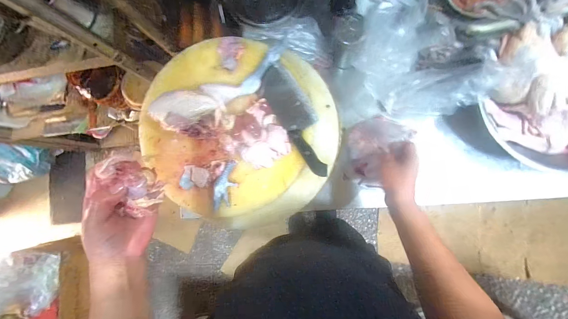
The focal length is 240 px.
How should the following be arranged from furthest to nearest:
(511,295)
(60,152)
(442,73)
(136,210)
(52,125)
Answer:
(60,152) > (511,295) > (52,125) > (442,73) > (136,210)

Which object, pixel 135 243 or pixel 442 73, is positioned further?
pixel 442 73

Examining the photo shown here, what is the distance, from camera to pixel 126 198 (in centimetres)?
32.0

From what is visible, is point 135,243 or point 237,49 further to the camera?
point 237,49

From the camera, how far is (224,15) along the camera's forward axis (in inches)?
25.64

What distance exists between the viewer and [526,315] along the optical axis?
1.21 metres

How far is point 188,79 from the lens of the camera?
1.938ft

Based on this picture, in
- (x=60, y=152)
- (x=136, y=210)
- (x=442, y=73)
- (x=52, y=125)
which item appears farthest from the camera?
(x=60, y=152)

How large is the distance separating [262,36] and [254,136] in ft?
0.95

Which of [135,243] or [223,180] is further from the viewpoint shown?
[223,180]

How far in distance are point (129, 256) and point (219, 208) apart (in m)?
0.22

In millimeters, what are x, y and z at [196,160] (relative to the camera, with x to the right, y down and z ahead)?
(-204, 2, 563)

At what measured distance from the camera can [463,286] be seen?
347 mm

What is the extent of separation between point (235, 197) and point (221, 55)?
1.124 ft

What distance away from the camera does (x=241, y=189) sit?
0.55 m

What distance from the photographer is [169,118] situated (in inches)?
20.41

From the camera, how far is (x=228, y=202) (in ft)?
1.78

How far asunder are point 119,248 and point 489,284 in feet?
5.21

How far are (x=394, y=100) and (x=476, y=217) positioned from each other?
1.02m

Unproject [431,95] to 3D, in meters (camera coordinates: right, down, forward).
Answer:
(0.342, -0.147, 0.554)

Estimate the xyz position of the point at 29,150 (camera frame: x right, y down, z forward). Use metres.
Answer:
(-1.379, -0.050, 1.300)

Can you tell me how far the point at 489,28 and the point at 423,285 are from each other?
0.65 meters

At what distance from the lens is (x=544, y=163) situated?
67.2 centimetres
